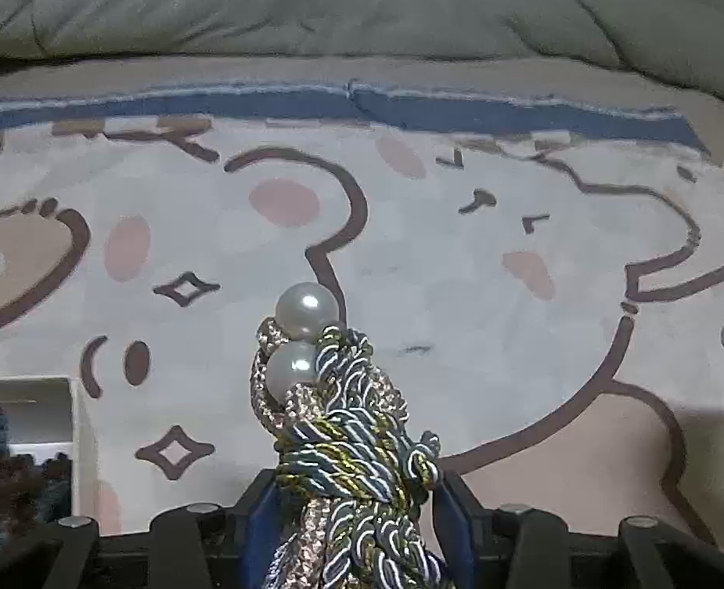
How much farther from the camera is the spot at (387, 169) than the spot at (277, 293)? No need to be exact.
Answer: About 9 centimetres further away.
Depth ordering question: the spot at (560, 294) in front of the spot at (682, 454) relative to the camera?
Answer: No
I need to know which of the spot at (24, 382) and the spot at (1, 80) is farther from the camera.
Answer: The spot at (1, 80) is the more distant one.
